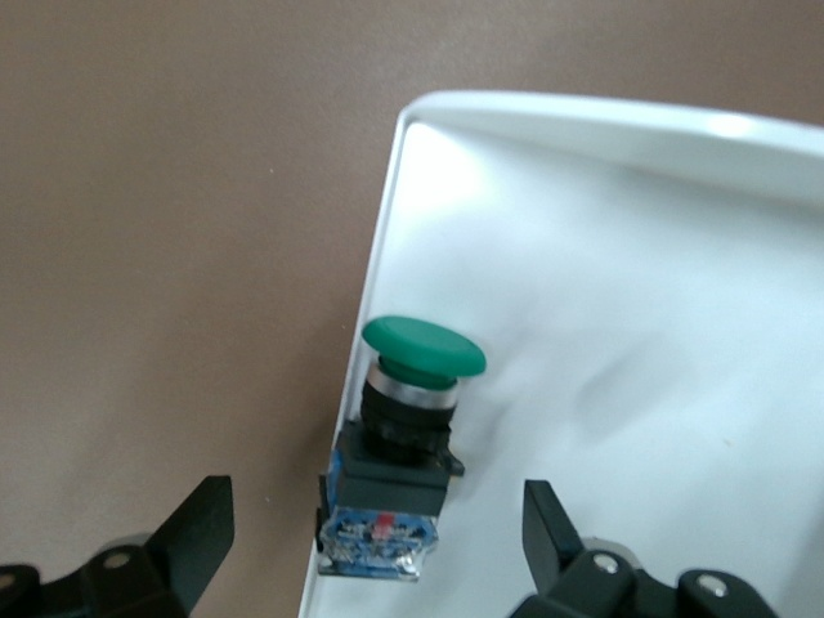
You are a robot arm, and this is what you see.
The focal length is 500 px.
Lateral offset, tool tip to the green button at (x=398, y=444)?
Answer: 0.005 m right.
